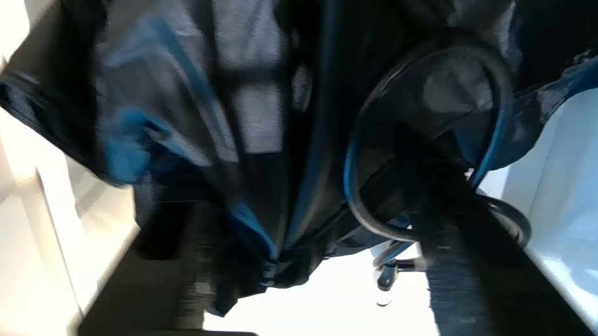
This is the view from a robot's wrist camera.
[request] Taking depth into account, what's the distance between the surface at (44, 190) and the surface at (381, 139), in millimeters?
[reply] 125
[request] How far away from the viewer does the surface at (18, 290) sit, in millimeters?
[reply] 145
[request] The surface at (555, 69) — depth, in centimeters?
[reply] 11.0
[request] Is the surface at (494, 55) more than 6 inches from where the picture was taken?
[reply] no
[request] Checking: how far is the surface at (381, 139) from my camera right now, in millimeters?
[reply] 112
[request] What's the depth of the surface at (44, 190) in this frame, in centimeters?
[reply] 15.0
